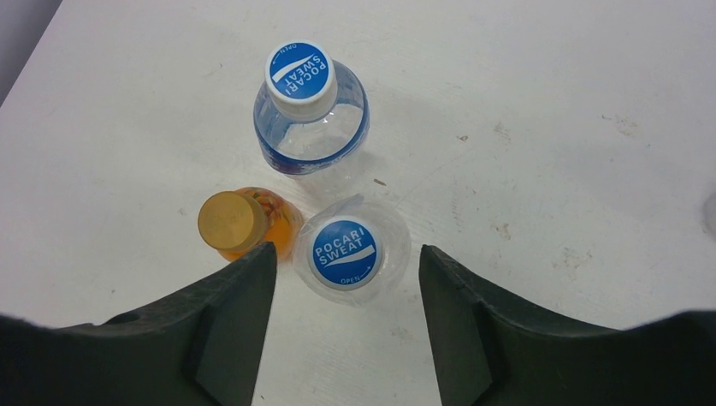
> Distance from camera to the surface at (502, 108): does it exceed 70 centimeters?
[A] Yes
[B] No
[B] No
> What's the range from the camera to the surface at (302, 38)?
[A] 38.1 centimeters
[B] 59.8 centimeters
[A] 38.1 centimeters
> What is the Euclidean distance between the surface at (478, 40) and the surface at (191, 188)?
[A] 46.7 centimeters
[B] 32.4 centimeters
[B] 32.4 centimeters
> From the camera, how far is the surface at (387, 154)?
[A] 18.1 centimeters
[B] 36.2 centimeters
[B] 36.2 centimeters
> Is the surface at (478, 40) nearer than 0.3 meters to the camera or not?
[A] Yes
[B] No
[B] No
